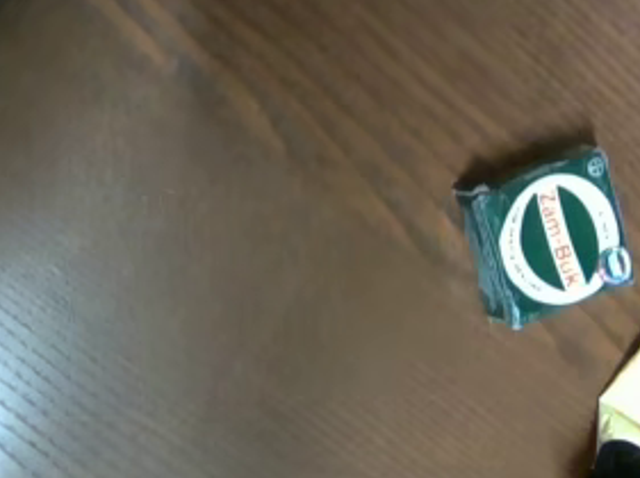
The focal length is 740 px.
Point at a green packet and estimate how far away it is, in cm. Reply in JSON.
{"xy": [545, 224], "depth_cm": 31.5}
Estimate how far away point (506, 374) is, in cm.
34.4
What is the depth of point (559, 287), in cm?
31.7
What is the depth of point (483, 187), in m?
0.320
